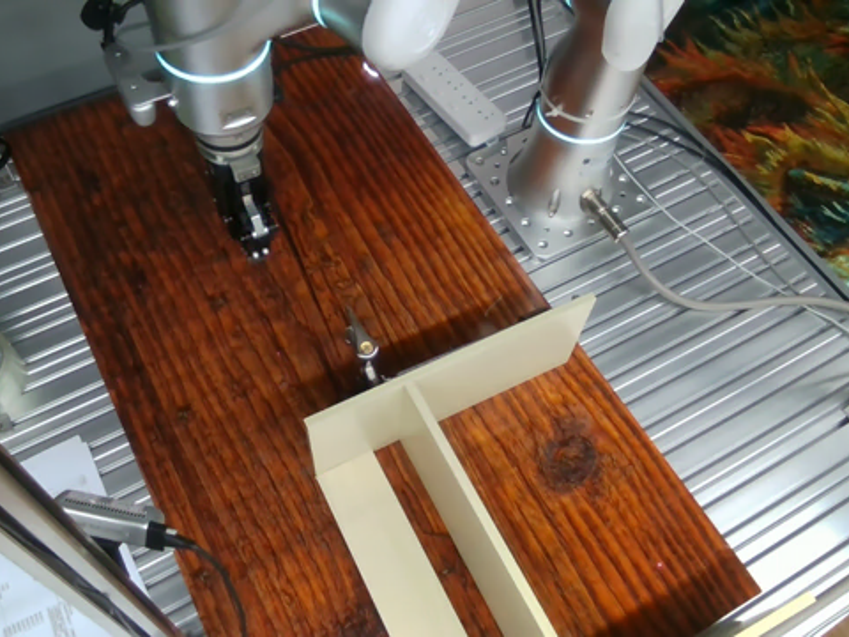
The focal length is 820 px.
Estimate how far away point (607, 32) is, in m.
0.94
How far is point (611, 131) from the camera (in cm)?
110.5
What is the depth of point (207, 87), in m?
0.72
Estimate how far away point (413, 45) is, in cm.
67.8
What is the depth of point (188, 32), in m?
0.66
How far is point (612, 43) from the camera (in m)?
0.95
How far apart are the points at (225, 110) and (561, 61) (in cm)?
48.9
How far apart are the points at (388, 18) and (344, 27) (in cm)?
4.9
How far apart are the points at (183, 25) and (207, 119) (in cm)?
10.7
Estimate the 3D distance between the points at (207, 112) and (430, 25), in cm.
21.7
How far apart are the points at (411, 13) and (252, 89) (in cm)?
17.1
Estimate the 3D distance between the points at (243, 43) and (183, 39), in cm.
5.0
